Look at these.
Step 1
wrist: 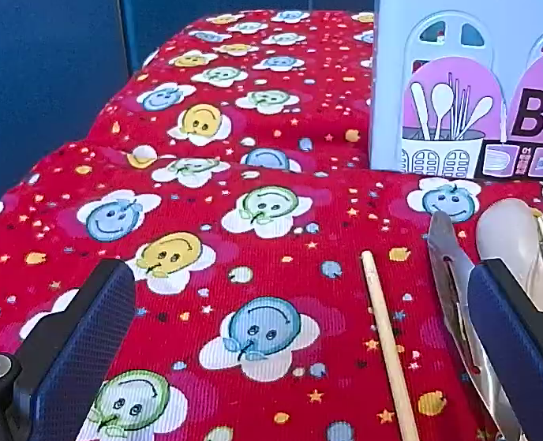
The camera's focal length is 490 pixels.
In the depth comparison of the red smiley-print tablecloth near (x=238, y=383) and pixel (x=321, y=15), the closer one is the red smiley-print tablecloth near (x=238, y=383).
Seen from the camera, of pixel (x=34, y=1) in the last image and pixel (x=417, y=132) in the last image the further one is pixel (x=34, y=1) in the last image.
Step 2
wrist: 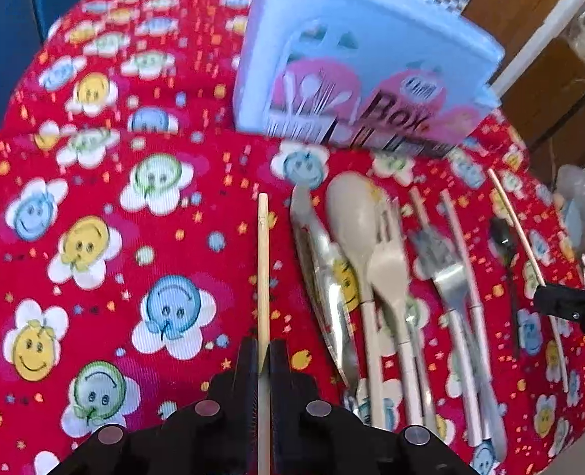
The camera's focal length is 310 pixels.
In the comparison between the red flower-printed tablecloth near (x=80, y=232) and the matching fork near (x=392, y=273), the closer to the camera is the red flower-printed tablecloth.
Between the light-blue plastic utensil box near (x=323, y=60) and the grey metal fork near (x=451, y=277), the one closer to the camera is the light-blue plastic utensil box.
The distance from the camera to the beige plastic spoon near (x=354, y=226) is 16.8 cm.
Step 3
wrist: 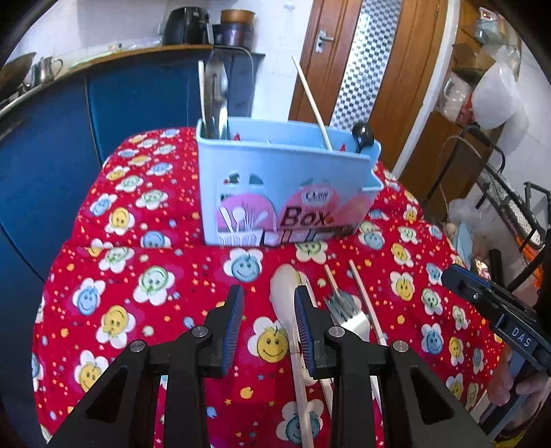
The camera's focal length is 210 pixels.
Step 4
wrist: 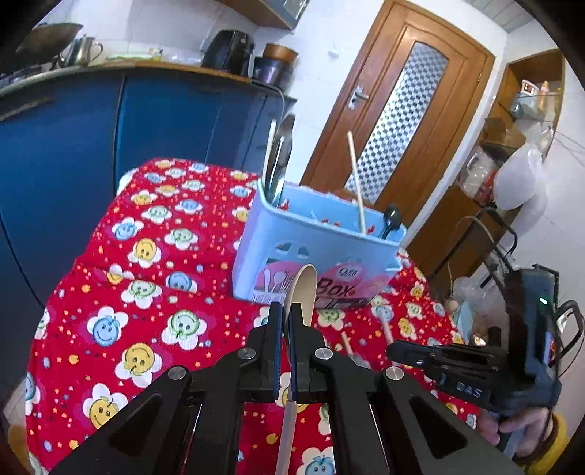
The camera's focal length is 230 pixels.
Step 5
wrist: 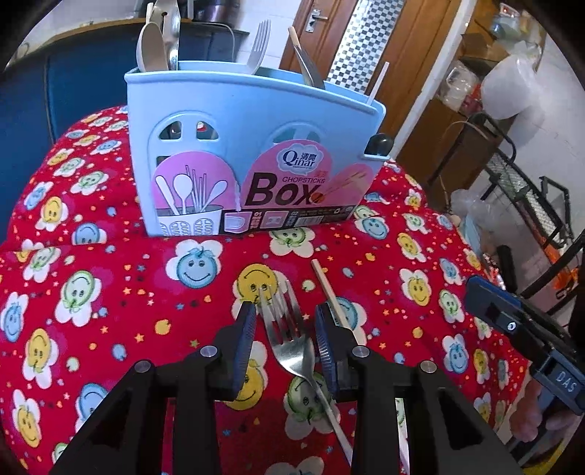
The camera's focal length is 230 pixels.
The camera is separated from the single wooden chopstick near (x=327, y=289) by 14.8 cm.
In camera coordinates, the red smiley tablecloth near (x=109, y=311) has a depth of 9.9 cm.
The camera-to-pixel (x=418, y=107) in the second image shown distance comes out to 18.5 cm.
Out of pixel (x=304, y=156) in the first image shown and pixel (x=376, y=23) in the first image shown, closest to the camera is pixel (x=376, y=23) in the first image shown.
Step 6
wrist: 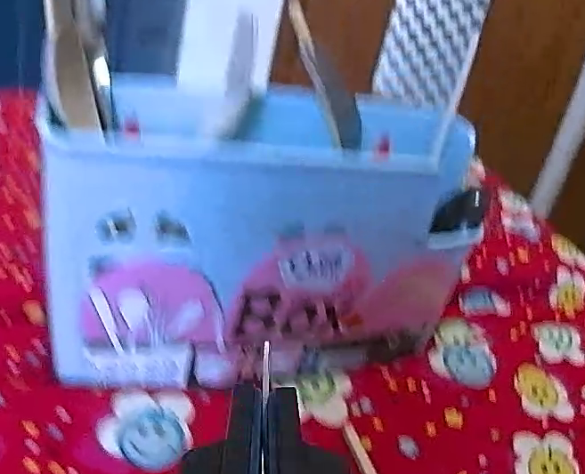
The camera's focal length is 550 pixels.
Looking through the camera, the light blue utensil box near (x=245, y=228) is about 19.1 cm away.
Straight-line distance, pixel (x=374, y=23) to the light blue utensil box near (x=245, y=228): 143.8 cm.
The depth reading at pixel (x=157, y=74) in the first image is 36.7 cm.
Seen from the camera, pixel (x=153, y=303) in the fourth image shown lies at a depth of 18.1 cm.
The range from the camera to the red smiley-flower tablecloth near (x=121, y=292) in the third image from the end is 17.3 cm.
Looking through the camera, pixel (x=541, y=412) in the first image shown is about 7.1 cm away.
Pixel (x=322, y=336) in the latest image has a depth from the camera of 23.7 cm.
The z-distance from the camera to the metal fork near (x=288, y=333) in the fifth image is 12.4 cm.
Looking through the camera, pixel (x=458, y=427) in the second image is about 14.3 cm away.
